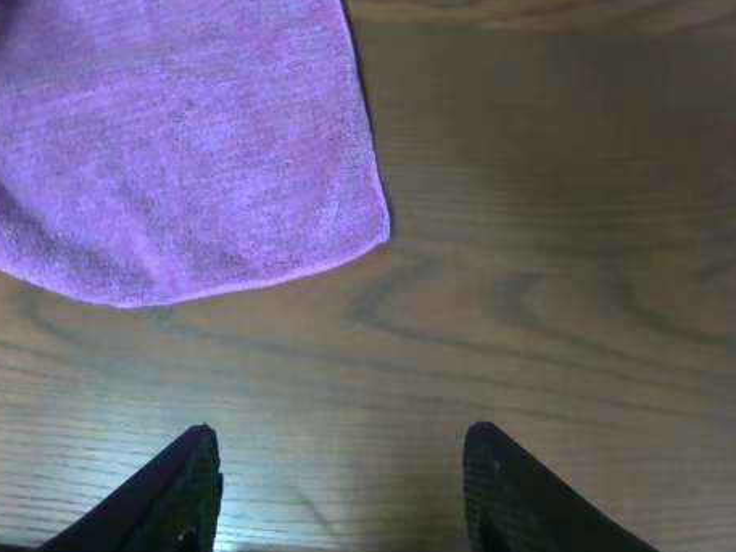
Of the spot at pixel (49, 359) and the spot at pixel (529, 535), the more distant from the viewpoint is the spot at pixel (49, 359).
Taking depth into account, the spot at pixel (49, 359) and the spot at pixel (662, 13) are 0.499 m apart.
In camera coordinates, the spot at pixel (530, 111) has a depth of 0.374 m.
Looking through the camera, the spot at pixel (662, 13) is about 0.386 m away.
